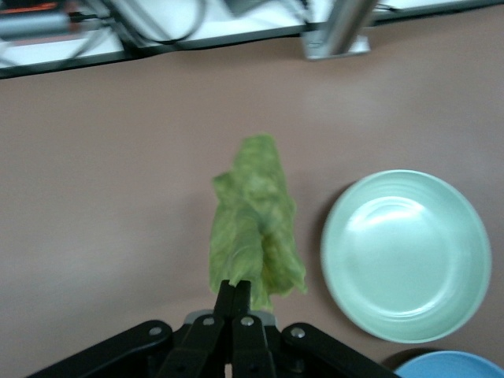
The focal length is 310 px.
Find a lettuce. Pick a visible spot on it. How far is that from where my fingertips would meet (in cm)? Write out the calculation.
Where the fingertips would meet: pixel (235, 307), depth ≈ 16.4 cm
Lettuce: pixel (256, 224), depth ≈ 16.6 cm
Forward = object depth − fingertip depth = 16.6 − 16.4 = 0.2 cm
Right of the fingertips ≈ 1.1 cm
Down from the fingertips ≈ -4.5 cm
Total distance = √(forward² + right² + down²) = √(0.2² + 1.1² + (-4.5)²) = 4.6 cm
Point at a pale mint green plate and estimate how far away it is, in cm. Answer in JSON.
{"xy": [405, 254], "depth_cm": 37.0}
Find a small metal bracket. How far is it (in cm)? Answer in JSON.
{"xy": [336, 32], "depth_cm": 35.9}
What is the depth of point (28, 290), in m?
0.347
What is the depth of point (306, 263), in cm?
36.9
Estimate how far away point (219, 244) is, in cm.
16.5
